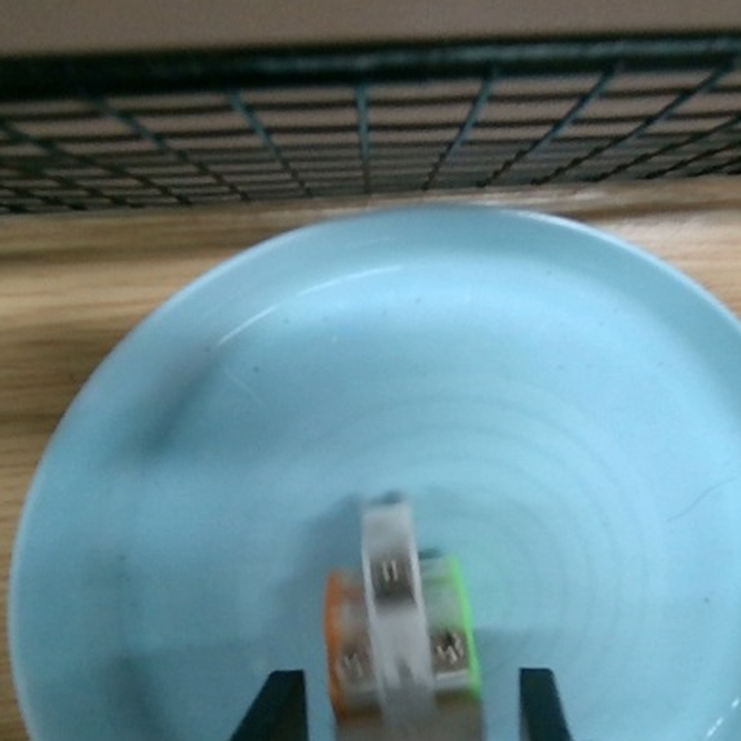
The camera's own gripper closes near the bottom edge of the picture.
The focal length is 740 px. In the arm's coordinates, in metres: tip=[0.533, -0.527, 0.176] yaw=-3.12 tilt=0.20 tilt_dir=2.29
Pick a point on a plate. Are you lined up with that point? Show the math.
Plate: pixel (606, 461)
Going straight down, the gripper lands at: (413, 710)
Error right in the picture ≈ 0.050 m
Error up in the picture ≈ 0.049 m
Picture right, in the arm's axes = (cos(yaw), sin(yaw)) = (cos(-3.12), sin(-3.12)) = (-1.000, -0.022)
Picture up, in the arm's axes = (-sin(yaw), cos(yaw)) = (0.022, -1.000)
Move = error right × picture right + error up × picture up = 0.050 × (-1.000, -0.022) + 0.049 × (0.022, -1.000) = (-0.049, -0.050) m
Goal = tip + move = (0.533, -0.527) + (-0.049, -0.050) = (0.484, -0.577) m
Length of the move = √((-0.049)² + (-0.050)²) = 0.070 m
Lined up (within 0.02 m)? 0.070 ≥ 0.02, so no
